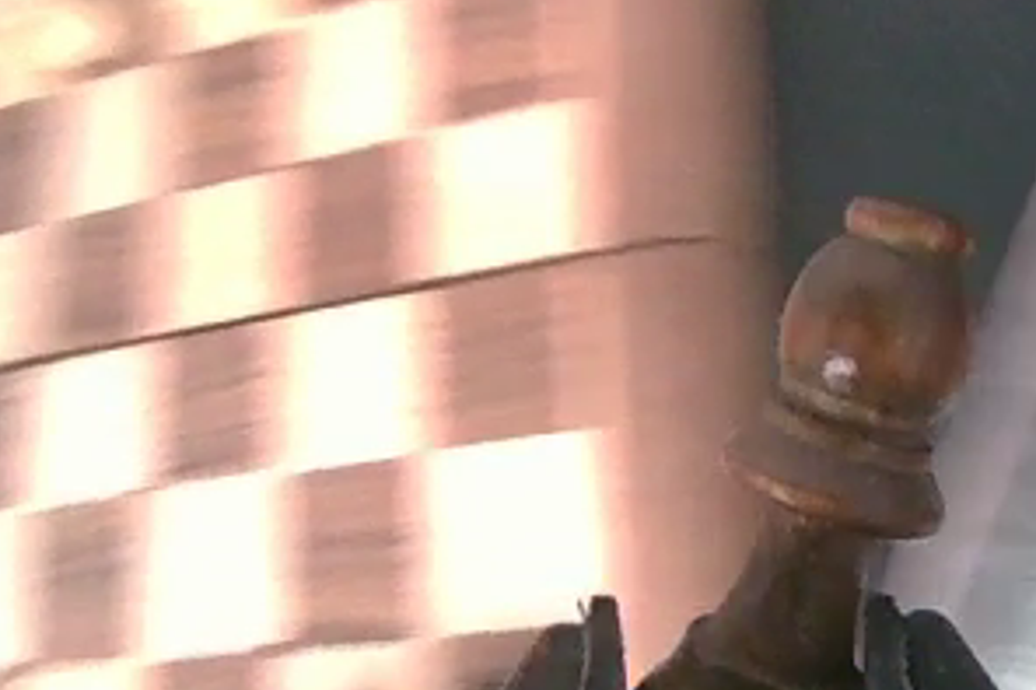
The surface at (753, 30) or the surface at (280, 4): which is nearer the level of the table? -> the surface at (753, 30)
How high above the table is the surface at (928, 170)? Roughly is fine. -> around 0 cm
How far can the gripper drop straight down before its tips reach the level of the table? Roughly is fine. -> around 12 cm
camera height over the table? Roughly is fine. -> around 22 cm
